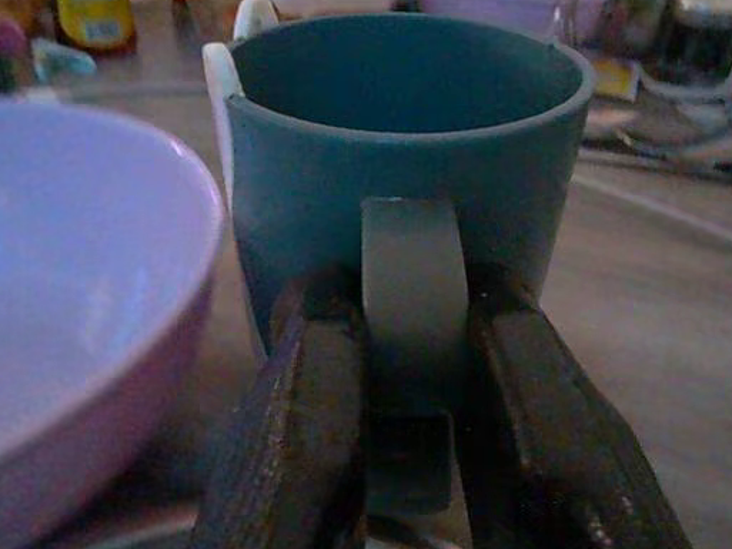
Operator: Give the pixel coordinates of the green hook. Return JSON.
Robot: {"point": null}
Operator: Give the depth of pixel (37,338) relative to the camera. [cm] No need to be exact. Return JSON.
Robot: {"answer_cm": 17}
